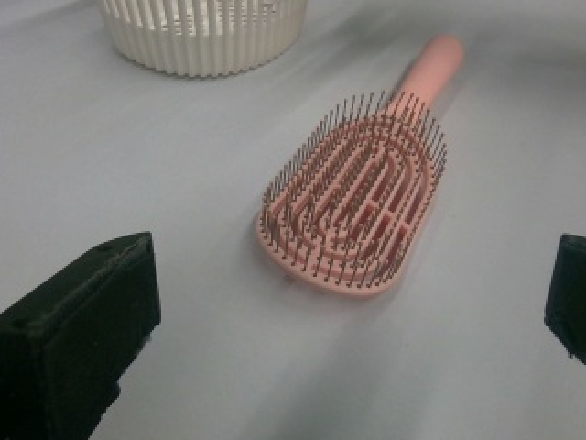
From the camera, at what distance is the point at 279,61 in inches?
11.41

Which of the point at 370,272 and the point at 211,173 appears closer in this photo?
the point at 370,272

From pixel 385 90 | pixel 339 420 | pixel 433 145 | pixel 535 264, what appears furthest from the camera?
pixel 385 90

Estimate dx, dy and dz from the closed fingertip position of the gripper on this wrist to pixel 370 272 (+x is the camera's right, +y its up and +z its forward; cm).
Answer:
(1.9, -1.6, 6.6)

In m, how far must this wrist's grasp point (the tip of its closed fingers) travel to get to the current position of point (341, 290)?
0.063

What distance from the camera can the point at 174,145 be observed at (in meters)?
0.228

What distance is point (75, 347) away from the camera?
0.212 feet

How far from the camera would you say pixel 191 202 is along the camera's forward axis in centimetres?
20.5

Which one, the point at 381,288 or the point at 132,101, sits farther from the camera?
the point at 132,101

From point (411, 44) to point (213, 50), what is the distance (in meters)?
0.169

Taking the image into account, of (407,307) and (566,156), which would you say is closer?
(407,307)

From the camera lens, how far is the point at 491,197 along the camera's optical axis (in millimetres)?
224

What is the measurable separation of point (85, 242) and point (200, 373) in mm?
82

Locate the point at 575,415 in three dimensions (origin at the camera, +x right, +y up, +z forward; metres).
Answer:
(0.115, -0.079, 0.153)

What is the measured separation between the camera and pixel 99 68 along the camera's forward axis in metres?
0.266

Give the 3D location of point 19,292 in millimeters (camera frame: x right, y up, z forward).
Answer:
(-112, -30, 169)

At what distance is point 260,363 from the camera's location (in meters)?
0.158

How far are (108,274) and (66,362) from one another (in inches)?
0.66

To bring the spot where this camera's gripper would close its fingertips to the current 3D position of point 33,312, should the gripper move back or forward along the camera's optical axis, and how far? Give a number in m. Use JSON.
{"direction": "back", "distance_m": 0.051}

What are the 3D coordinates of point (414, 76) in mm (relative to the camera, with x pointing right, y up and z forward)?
(78, 92, 250)

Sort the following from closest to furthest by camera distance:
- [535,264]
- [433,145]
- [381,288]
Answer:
1. [381,288]
2. [535,264]
3. [433,145]

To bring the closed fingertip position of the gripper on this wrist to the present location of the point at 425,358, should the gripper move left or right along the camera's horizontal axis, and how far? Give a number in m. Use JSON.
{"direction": "right", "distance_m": 0.039}

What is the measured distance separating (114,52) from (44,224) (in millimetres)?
147

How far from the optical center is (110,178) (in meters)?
0.211

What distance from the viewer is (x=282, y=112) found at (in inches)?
10.02

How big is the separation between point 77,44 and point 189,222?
0.579ft

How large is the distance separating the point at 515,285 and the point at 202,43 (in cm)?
22.4
